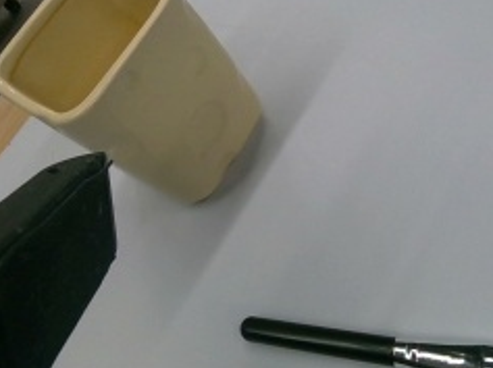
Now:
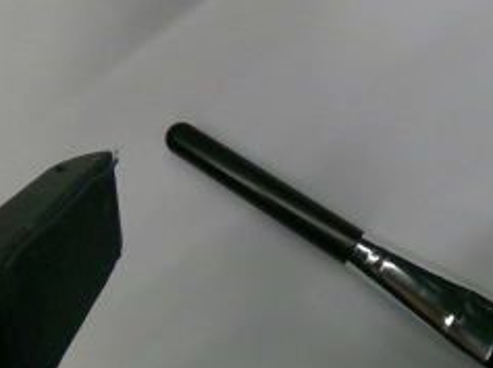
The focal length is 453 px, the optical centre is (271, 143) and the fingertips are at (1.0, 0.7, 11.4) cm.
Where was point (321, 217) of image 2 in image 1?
[361, 340]
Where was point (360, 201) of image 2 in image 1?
[389, 319]
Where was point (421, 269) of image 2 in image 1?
[443, 345]
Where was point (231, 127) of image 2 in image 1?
[280, 306]
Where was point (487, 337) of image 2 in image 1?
out of view
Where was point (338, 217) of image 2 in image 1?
[373, 335]
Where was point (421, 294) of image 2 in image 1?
[452, 362]
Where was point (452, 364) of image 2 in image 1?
out of view
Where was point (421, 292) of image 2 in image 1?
[451, 361]
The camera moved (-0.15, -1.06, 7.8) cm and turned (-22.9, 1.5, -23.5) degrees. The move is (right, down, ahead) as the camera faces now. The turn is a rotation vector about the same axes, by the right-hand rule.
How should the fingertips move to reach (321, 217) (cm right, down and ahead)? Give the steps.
Match in image 1: (361, 340)
Lens distortion: small
Without the rotation = (361, 340) rotated by (22.9, -1.5, 23.5) degrees = (298, 167)
Shift in y = 167 - 217 = -50 px
Pixels from centre = 167 - 143 = 24 px
Depth = (focal length × move down - pixels from centre × move ahead) / shift = (453 × (-1.06) - 24 × 7.8) / (-50) = (-480.18 - 187.2) / (-50) = -667.38 / (-50) = 13.3 cm
Right of the camera = (x - centre x) × depth / focal length = (321 - 271) × 13.3 / 453 = 1.5 cm
Down from the camera = (y - centre y) × depth / focal length = (217 - 143) × 13.3 / 453 = 2.2 cm
From the fingertips = (right, down, depth) - fingertips = (1.5, 2.2, 13.3) - (1.0, 0.7, 11.4) = (0.5, 1.5, 1.9) cm
Is that point where the fingertips would close? no
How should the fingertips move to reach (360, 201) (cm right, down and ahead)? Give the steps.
Match in image 1: (389, 319)
Lens distortion: small
Without the rotation = (389, 319) rotated by (22.9, -1.5, 23.5) degrees = (330, 161)
Shift in y = 161 - 201 = -40 px
Pixels from centre = 161 - 143 = 18 px
Depth = (focal length × move down - pixels from centre × move ahead) / shift = (453 × (-1.06) - 18 × 7.8) / (-40) = (-480.18 - 140.4) / (-40) = -620.58 / (-40) = 15.5 cm
Right of the camera = (x - centre x) × depth / focal length = (360 - 271) × 15.5 / 453 = 3.0 cm
Down from the camera = (y - centre y) × depth / focal length = (201 - 143) × 15.5 / 453 = 2.0 cm
From the fingertips = (right, down, depth) - fingertips = (3.0, 2.0, 15.5) - (1.0, 0.7, 11.4) = (2.0, 1.3, 4.1) cm
Is that point where the fingertips would close? no
